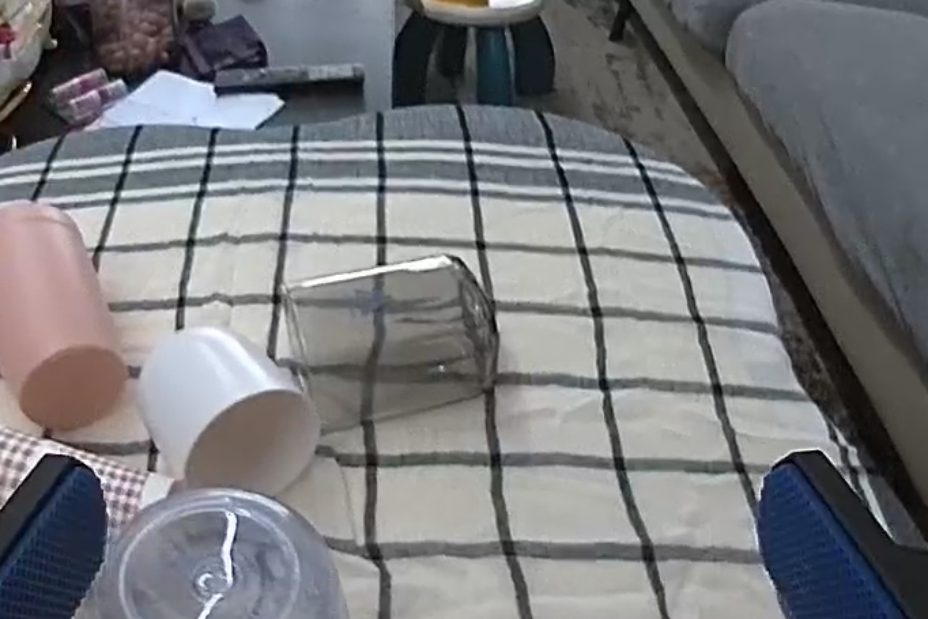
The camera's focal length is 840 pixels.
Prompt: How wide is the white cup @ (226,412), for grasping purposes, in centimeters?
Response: I'd put it at 8.6 cm.

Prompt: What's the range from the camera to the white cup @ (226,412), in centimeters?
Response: The white cup @ (226,412) sits about 32.4 cm away.

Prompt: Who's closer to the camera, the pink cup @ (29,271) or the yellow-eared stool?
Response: the pink cup

